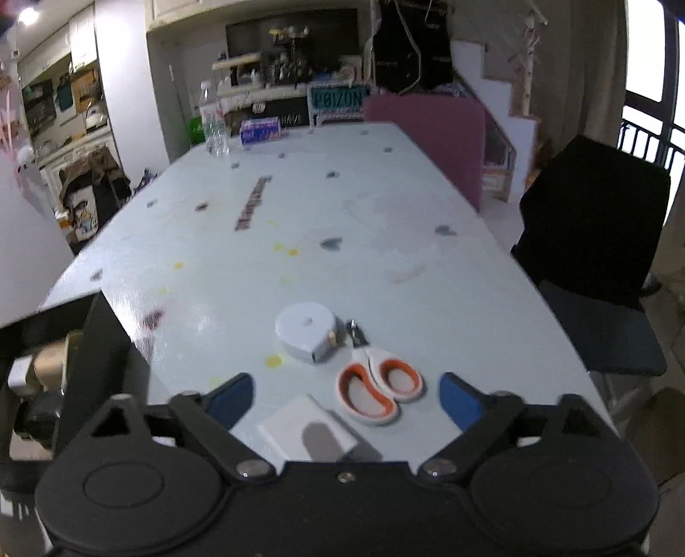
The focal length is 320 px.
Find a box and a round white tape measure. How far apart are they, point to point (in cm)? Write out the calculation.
Box: at (107, 343), depth ≈ 22.3 cm
Round white tape measure: at (306, 332), depth ≈ 25.6 cm
Difference in the image plane ≈ 18.3 cm
Depth difference = 25.6 − 22.3 = 3.3 cm
Total distance = √(difference in the image plane² + depth difference²) = √(18.3² + 3.3²) = 18.6 cm
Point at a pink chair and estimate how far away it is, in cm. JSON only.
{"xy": [433, 133], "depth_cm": 156.1}
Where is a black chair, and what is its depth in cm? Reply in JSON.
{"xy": [595, 240], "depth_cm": 65.5}
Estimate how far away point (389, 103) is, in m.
1.482
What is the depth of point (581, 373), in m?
0.220
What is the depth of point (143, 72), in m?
1.314
